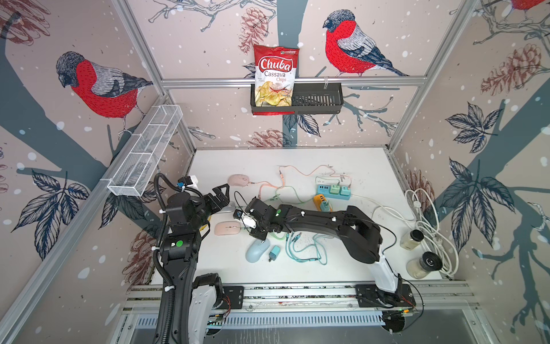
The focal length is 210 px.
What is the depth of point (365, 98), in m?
1.045
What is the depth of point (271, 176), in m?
1.101
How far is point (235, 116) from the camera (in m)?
1.126
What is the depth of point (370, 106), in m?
1.088
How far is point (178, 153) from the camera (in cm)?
115.0
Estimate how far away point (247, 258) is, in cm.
83.5
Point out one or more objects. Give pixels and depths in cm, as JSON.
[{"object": "right rear frame post", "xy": [411, 111], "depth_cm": 106.3}, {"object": "red Chuba cassava chips bag", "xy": [274, 95], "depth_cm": 88.4}]
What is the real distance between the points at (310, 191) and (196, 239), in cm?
63.4
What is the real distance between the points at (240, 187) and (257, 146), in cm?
31.7
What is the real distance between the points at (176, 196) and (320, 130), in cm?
88.0
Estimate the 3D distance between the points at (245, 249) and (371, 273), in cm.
48.4
